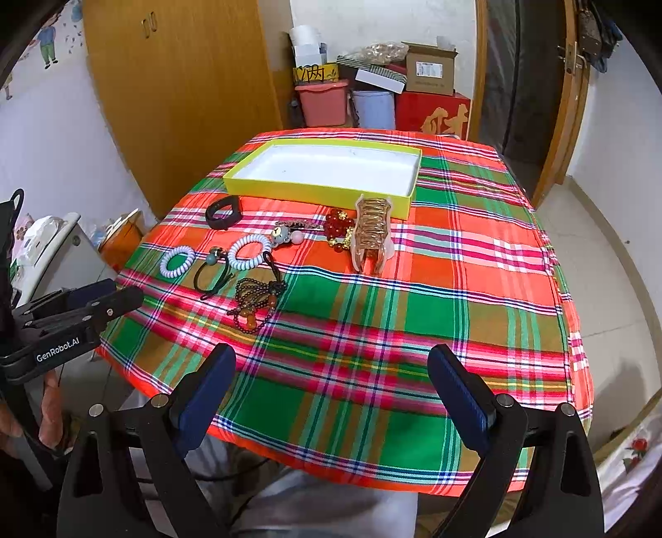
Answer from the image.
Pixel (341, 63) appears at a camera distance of 808 mm.
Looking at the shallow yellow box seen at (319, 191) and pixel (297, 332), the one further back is the shallow yellow box seen at (319, 191).
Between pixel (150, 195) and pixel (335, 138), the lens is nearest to pixel (335, 138).
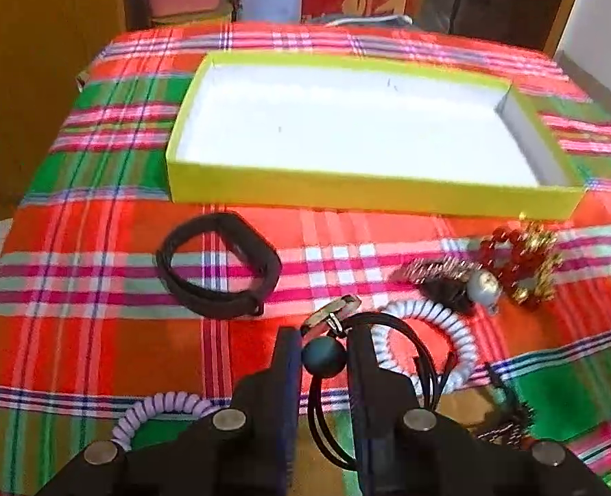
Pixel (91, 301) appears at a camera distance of 203 mm.
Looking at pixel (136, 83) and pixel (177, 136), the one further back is pixel (136, 83).
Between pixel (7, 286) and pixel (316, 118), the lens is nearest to pixel (7, 286).
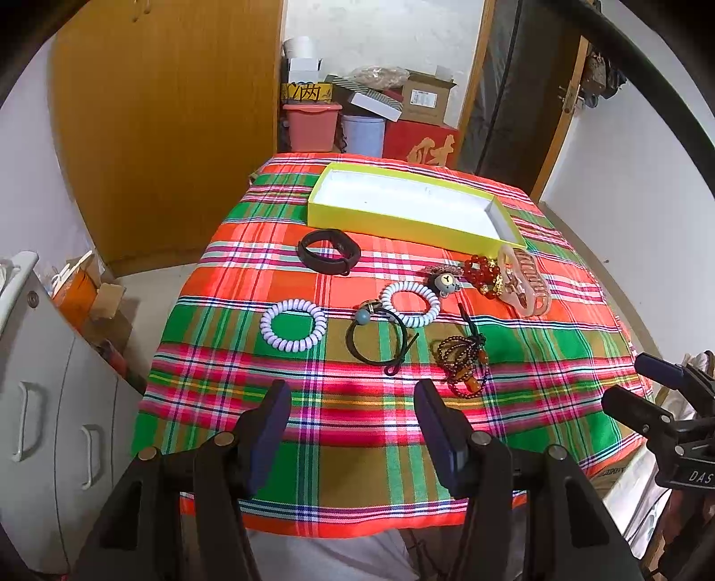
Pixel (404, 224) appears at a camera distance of 297 mm.
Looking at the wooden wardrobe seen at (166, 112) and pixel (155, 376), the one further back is the wooden wardrobe seen at (166, 112).
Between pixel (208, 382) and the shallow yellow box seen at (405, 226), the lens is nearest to pixel (208, 382).
